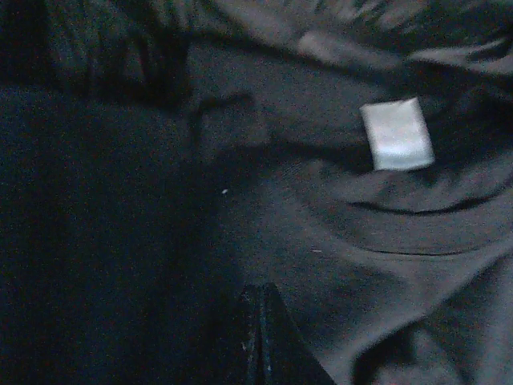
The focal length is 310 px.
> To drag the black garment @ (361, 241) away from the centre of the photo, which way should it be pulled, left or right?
Right
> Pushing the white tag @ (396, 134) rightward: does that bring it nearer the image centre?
No
